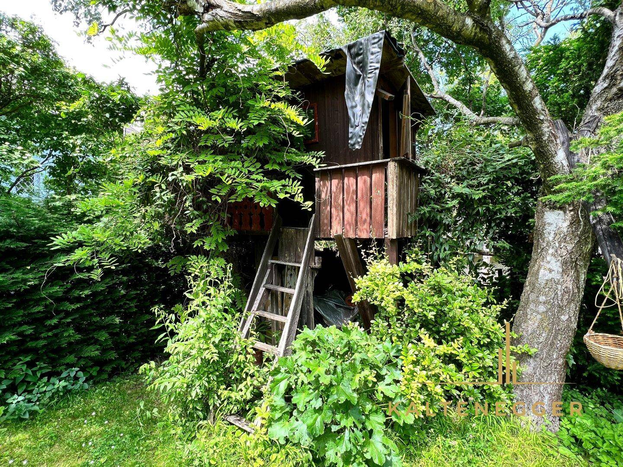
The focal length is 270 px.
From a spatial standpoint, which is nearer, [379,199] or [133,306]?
[379,199]

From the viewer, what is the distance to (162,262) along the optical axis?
4754 millimetres

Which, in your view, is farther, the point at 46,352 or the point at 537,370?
the point at 46,352

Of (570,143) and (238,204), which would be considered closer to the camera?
(570,143)

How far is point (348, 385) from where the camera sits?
6.44 ft

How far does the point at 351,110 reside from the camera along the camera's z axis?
320 cm

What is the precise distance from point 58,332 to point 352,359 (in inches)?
154

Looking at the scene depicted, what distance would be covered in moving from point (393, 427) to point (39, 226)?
187 inches

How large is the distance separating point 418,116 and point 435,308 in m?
4.79

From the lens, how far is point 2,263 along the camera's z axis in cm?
321

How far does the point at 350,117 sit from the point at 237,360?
9.71 feet

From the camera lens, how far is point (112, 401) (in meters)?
3.42

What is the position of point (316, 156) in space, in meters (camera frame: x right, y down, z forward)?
(0.06, -1.08, 3.78)

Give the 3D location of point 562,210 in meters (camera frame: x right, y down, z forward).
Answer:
(2.57, -0.23, 2.75)

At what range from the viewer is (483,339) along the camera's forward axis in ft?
8.48

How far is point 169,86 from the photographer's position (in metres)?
3.26

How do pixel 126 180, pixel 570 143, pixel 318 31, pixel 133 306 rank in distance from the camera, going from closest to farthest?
pixel 570 143, pixel 126 180, pixel 133 306, pixel 318 31

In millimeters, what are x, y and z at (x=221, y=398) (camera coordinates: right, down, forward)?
(-884, 1613, 2631)

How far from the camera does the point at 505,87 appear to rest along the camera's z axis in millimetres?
2822

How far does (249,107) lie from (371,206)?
6.53 ft

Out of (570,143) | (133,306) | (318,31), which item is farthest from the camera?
(318,31)

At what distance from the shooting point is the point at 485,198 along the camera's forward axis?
3.31 metres

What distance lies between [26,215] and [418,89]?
20.4 feet
